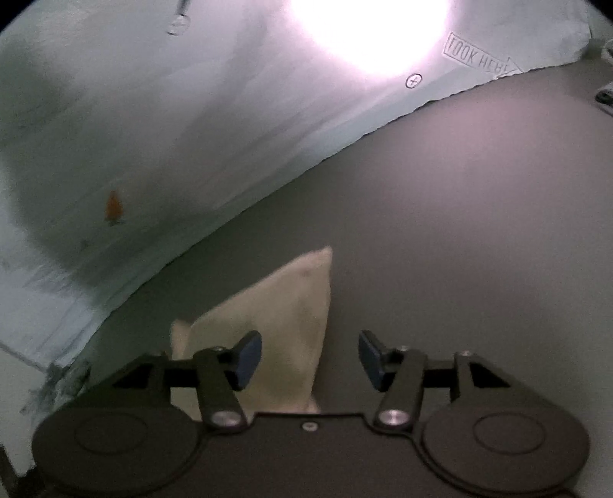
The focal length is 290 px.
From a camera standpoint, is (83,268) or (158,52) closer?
(158,52)

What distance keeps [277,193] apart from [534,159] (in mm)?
321

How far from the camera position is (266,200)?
0.394 metres

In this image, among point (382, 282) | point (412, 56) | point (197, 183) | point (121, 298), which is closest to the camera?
point (382, 282)

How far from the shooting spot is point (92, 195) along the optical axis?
1.059 feet

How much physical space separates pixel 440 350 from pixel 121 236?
0.473 metres

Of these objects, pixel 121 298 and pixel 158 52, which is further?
pixel 121 298

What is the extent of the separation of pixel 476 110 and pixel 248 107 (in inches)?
10.69

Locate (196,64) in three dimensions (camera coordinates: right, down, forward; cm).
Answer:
(-12.7, -21.9, 23.5)

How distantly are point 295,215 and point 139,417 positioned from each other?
296 millimetres

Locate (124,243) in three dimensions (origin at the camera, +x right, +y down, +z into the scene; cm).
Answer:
(-31.9, -3.8, 40.6)

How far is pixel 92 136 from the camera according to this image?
261 mm

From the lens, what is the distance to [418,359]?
0.087 meters

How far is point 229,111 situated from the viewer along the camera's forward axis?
0.947ft

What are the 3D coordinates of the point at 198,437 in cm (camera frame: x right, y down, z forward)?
(-2.4, 3.5, 4.7)

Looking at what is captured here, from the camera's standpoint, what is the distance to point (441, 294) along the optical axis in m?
0.178

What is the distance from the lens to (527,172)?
7.22 inches

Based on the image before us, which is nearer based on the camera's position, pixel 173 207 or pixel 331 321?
pixel 331 321

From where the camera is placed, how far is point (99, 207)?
0.341 m

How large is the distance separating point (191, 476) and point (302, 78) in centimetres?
34.4

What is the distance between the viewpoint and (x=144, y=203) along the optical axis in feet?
1.178

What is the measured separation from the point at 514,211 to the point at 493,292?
72 millimetres

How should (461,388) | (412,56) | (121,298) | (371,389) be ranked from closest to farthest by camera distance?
(461,388), (371,389), (412,56), (121,298)
